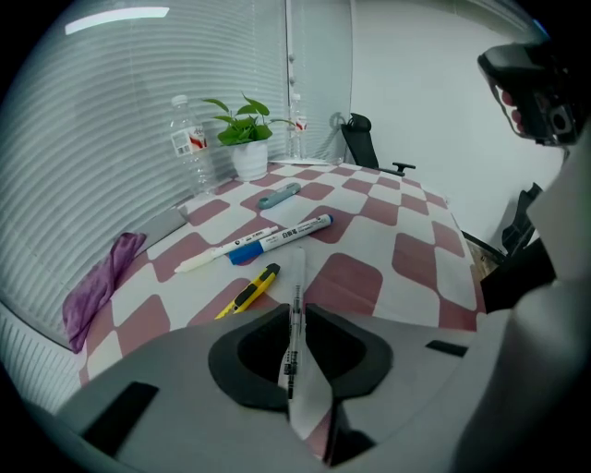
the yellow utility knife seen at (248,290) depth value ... 12.1 centimetres
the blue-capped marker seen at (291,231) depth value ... 17.1 centimetres
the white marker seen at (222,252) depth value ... 16.1 centimetres
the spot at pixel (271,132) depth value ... 29.2 centimetres
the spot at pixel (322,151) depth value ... 96.0 centimetres
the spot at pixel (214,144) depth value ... 33.0 centimetres
